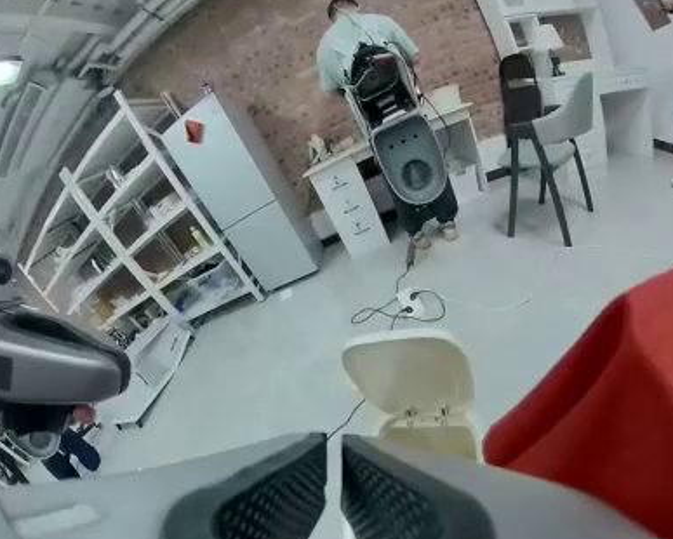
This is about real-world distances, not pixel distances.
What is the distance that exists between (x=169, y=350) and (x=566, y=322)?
2.649 m

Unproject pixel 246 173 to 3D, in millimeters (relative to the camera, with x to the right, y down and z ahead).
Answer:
(-620, -680, 1759)

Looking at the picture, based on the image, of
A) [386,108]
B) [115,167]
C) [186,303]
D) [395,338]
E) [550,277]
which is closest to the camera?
[395,338]

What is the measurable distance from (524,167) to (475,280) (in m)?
0.629

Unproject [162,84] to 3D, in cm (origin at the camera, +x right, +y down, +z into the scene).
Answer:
(-153.5, -171.8, 191.4)

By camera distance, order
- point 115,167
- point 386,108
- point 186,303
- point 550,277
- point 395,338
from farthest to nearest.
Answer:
point 186,303 → point 115,167 → point 386,108 → point 550,277 → point 395,338

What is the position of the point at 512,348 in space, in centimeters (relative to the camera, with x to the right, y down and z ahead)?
(66.4, 28.2, 86.0)

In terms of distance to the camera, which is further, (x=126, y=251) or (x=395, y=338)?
(x=126, y=251)

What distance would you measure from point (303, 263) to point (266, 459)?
2.043 meters

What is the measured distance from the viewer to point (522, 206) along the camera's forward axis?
1622 mm

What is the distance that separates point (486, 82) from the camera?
6.029 ft

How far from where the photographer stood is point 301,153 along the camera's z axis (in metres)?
2.239

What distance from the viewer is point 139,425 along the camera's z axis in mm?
1470

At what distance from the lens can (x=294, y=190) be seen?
7.851 feet

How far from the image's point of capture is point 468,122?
62.30 inches

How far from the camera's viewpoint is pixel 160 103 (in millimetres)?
1864

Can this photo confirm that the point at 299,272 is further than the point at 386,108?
Yes

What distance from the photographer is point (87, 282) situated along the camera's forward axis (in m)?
2.399

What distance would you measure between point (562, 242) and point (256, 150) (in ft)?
6.674

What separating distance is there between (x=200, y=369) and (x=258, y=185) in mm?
1420

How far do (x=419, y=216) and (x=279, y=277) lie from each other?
119.8cm

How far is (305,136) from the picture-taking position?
2.169 metres

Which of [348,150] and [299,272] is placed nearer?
[348,150]
